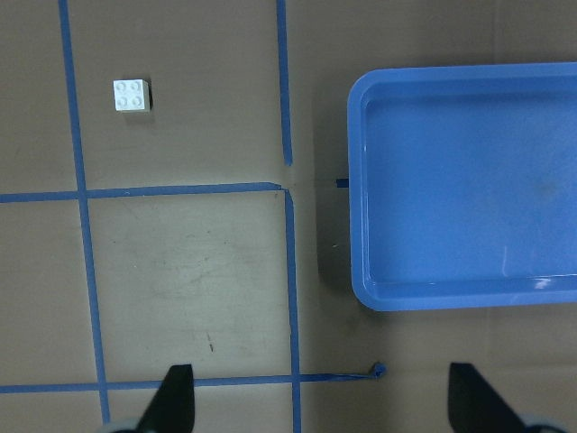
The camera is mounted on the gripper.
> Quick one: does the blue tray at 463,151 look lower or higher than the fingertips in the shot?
The blue tray at 463,151 is higher in the shot.
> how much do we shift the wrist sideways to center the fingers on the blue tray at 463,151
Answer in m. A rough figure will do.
About 0.18 m to the right, I think.
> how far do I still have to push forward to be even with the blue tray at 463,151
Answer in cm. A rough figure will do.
Around 34 cm forward.
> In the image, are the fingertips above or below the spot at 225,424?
The fingertips appear above the spot at 225,424 in the image.
